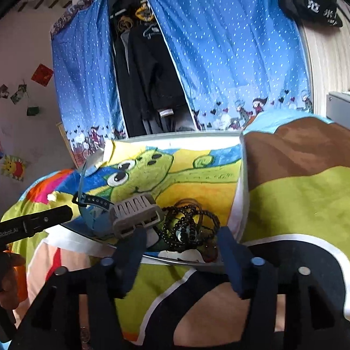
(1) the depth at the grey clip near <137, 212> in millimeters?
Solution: Approx. 173 mm
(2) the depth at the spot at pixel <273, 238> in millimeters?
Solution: Approx. 158 mm
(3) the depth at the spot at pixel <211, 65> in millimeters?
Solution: Approx. 662 mm
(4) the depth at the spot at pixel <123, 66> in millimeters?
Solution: Approx. 770 mm
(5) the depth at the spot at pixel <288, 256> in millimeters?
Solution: Approx. 135 mm
